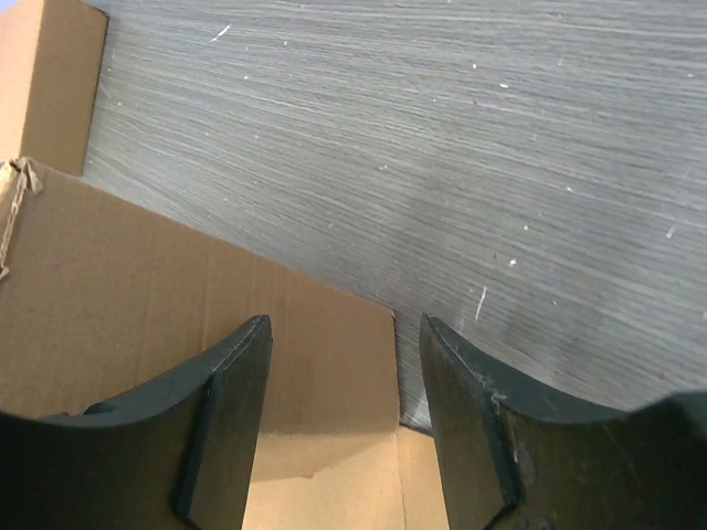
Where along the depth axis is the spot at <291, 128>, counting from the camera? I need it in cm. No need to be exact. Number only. 30
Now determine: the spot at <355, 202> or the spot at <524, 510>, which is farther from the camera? spot at <355, 202>
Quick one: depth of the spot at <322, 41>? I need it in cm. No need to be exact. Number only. 29
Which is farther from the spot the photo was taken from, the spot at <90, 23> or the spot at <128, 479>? spot at <90, 23>
